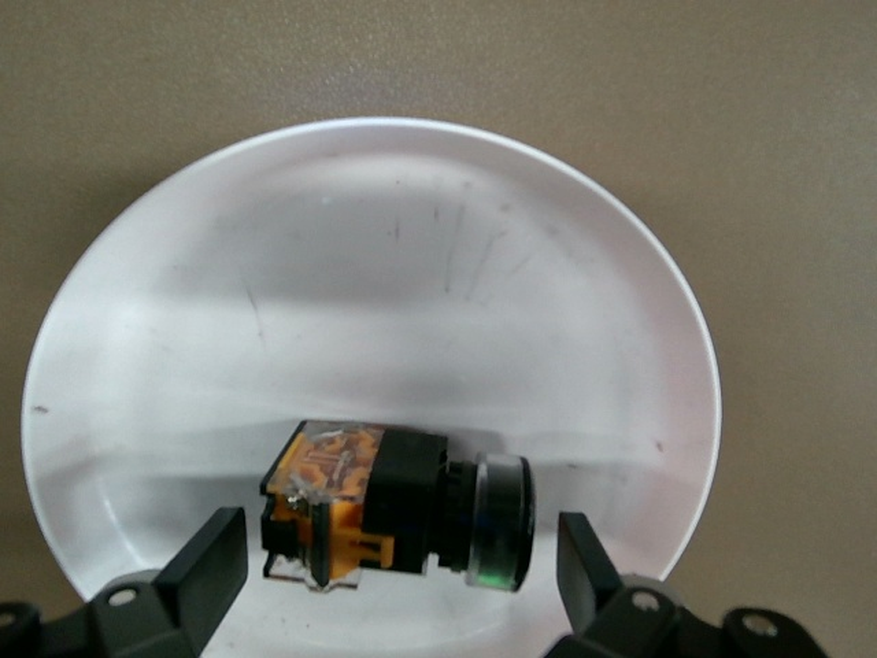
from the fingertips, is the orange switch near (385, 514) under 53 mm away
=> yes
